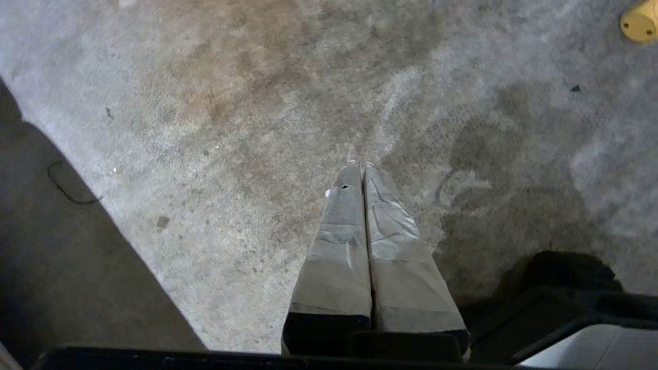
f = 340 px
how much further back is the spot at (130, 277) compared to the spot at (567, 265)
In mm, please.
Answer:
118
